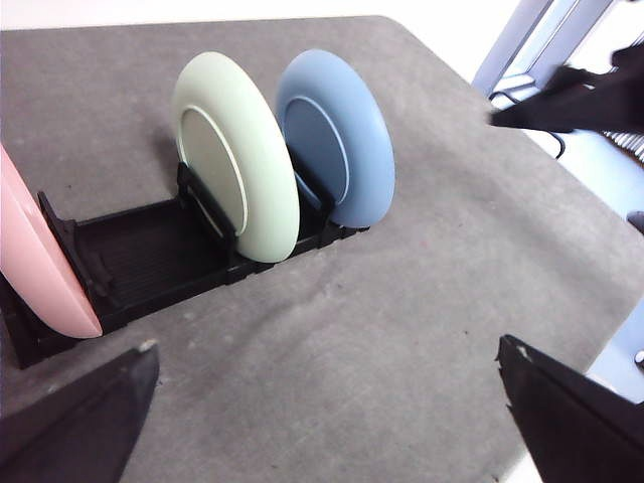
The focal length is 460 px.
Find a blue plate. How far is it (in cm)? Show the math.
Pixel: (329, 116)
Opposite edges: (293, 59), (384, 212)
Span in pixels = √((384 − 293)² + (212 − 59)²) = 178 px
True span ≈ 18.1 cm
Distance = focal length × true span ÷ span in pixels = 460 × 18.1 ÷ 178 = 46.8 cm
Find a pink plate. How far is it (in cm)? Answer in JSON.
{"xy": [34, 266], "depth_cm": 26.4}
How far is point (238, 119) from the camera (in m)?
0.348
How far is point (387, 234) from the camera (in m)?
0.614
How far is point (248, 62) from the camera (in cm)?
75.8
